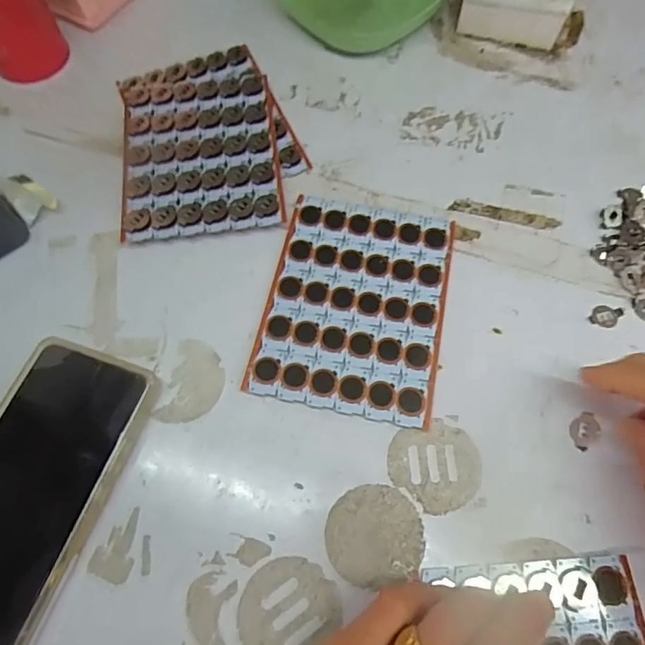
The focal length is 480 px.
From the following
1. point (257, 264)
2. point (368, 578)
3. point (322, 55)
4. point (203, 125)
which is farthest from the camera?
point (322, 55)

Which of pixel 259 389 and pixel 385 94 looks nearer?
pixel 259 389

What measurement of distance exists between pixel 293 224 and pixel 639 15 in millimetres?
396

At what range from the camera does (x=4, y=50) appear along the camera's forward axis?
391mm

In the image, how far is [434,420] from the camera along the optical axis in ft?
0.972

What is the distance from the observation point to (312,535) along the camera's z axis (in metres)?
0.270

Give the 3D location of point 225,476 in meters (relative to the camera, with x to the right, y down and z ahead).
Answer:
(-0.057, 0.091, 0.283)

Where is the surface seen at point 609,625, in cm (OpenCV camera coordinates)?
(14.9, 15.7, 24.9)

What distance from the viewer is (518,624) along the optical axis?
0.770 ft

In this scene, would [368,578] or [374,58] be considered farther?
[374,58]

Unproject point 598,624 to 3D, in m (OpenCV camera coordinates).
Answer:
(0.143, 0.156, 0.248)

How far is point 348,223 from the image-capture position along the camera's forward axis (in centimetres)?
34.9

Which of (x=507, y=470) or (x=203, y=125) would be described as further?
(x=203, y=125)

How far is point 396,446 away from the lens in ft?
0.949

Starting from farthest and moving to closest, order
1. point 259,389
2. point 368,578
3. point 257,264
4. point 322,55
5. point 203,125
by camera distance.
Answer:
point 322,55
point 203,125
point 257,264
point 259,389
point 368,578

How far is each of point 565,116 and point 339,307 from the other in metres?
0.259

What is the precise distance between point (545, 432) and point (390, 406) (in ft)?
0.315

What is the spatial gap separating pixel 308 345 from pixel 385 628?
0.522 feet

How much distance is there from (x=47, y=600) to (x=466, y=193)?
0.368 meters

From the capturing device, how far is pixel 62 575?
25.4cm

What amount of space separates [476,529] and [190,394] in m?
0.188

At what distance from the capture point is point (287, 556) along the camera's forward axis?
0.267 meters

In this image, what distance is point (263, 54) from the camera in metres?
0.426
